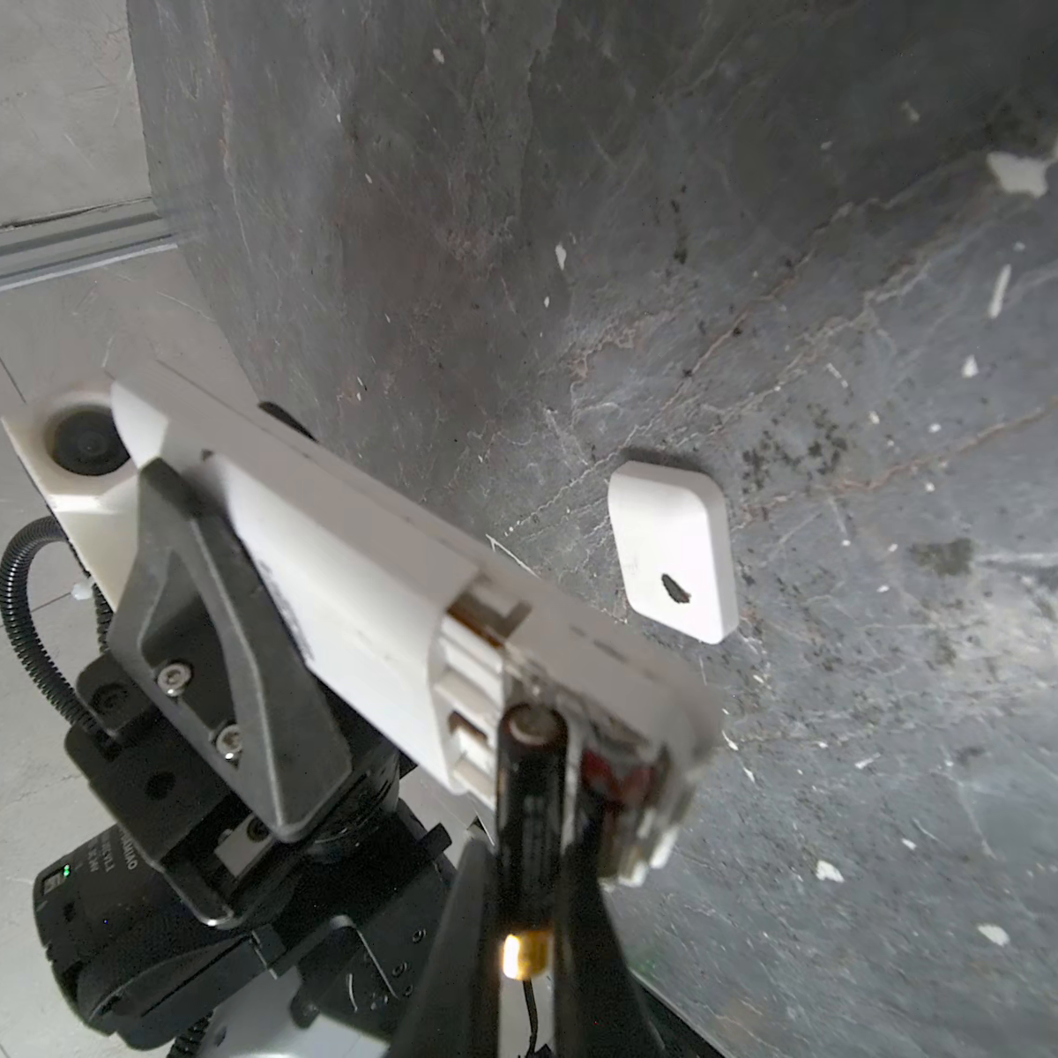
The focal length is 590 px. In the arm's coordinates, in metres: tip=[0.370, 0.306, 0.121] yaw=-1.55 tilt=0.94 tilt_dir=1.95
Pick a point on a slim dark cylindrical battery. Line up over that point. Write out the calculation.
Slim dark cylindrical battery: pixel (526, 805)
Where the gripper would land: (870, 554)
Offset right in the image ≈ 0.003 m
Offset up in the image ≈ 0.026 m (measured in the arm's xy plane; from this camera angle, the point appears below the landing spot)
Image right, in the arm's axes = (cos(yaw), sin(yaw)) = (cos(-1.55), sin(-1.55)) = (0.021, -1.000)
Image up, in the arm's axes = (-sin(yaw), cos(yaw)) = (1.000, 0.021)
Move = offset right × image right + offset up × image up = 0.003 × (0.021, -1.000) + 0.026 × (1.000, 0.021) = (0.026, -0.002) m
Target = tip + move = (0.370, 0.306) + (0.026, -0.002) = (0.396, 0.304) m
Distance to move = √(0.026² + (-0.002)²) = 0.026 m
Lined up to begin with (within 0.02 m)? 0.026 ≥ 0.02, so no
